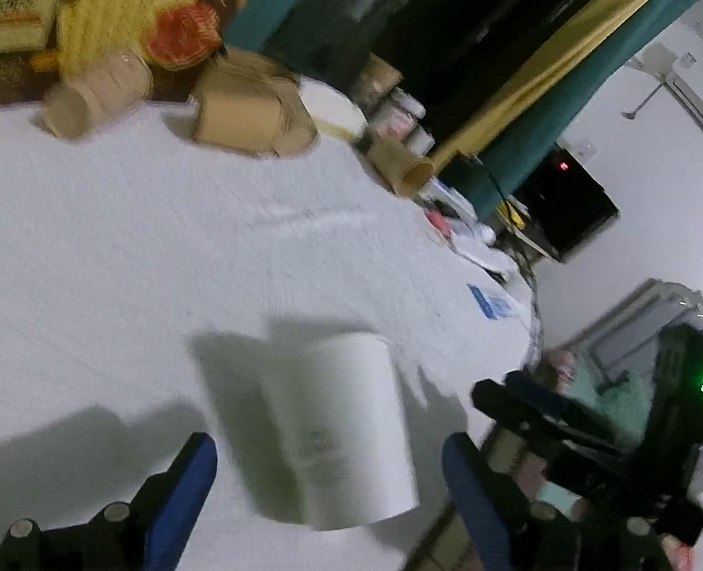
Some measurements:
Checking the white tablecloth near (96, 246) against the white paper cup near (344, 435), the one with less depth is the white paper cup.
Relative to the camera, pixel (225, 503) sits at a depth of 0.144 meters.
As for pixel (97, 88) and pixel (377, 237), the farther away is pixel (377, 237).
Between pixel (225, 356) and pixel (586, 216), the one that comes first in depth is pixel (225, 356).
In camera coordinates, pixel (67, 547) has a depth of 0.047 meters.
